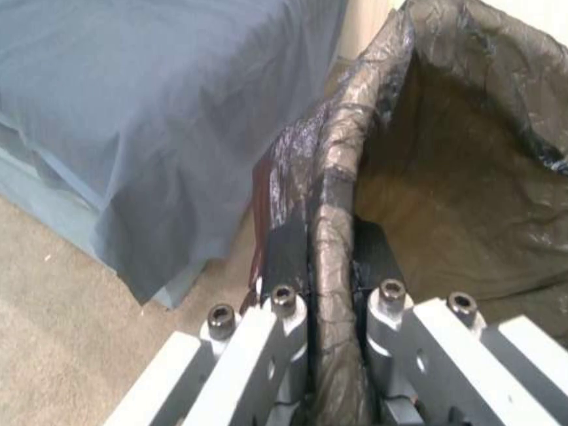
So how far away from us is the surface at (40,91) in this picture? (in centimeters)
33.3 cm

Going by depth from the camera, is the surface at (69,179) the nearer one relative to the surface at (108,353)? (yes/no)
Yes

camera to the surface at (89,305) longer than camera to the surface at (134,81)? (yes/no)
Yes

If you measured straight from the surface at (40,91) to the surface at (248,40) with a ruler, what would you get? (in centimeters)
23.8 cm

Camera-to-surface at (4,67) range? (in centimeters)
35.6 cm

